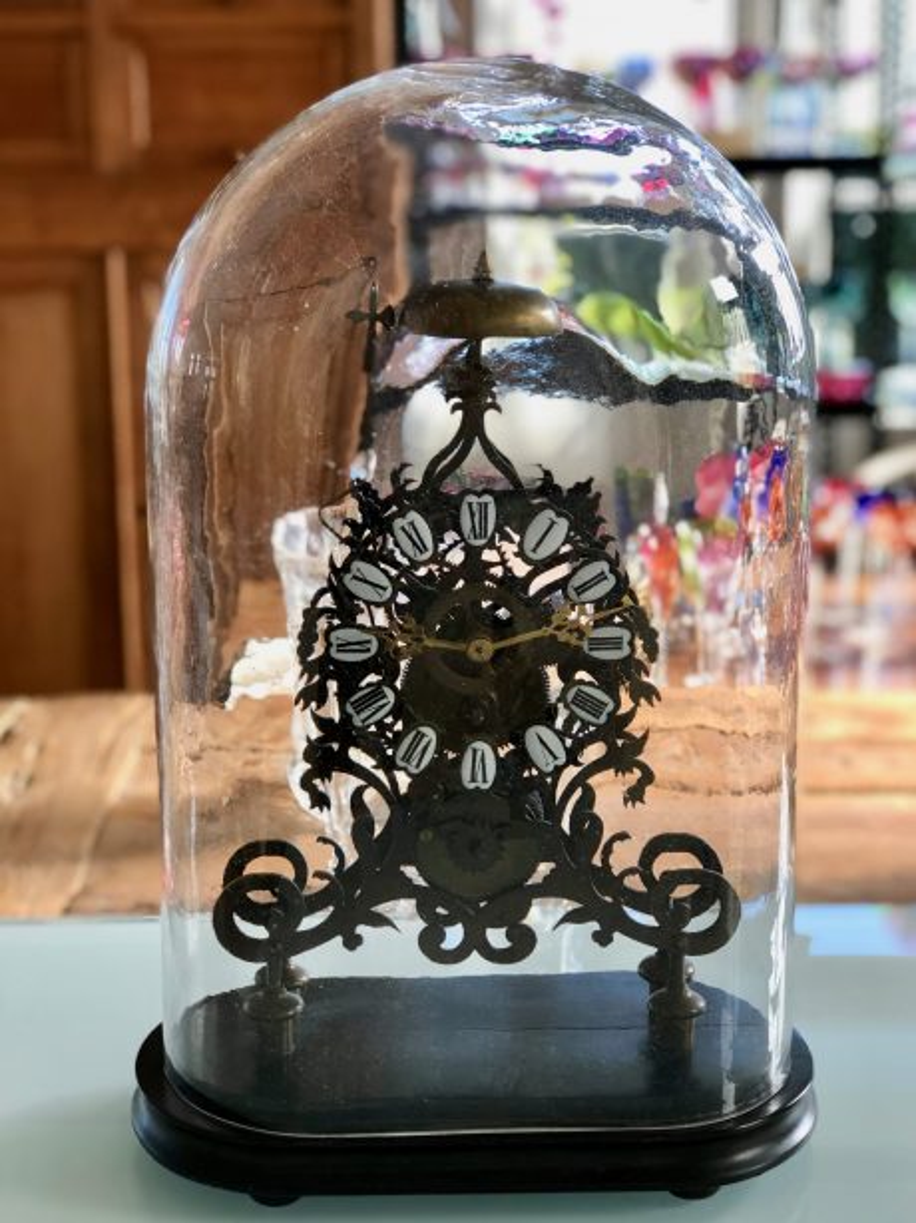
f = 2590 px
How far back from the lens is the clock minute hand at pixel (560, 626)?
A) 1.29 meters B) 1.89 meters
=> A
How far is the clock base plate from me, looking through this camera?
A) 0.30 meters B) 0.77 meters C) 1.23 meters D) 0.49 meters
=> C
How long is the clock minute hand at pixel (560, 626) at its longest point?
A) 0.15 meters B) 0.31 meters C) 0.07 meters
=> C
